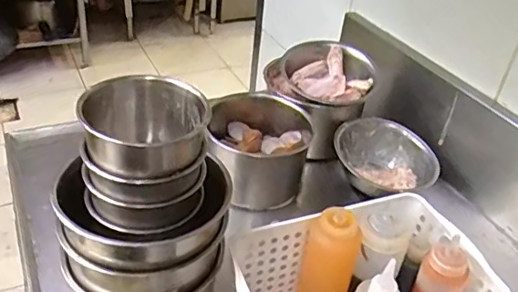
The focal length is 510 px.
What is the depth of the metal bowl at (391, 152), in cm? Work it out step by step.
Edge pixels: (337, 156), (437, 157)
Real size ≈ 17.2 cm
Size in the image = √((437 − 337)² + (157 − 156)²) = 100 px
Distance = focal length × real size / size in the image = 510 × 17.2 / 100 = 87.7 cm
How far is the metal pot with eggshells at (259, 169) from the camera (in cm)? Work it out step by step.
Edge pixels: (260, 91), (260, 210)
Real size ≈ 19.5 cm
Size in the image = 210 − 91 = 119 px
Distance = focal length × real size / size in the image = 510 × 19.5 / 119 = 83.6 cm
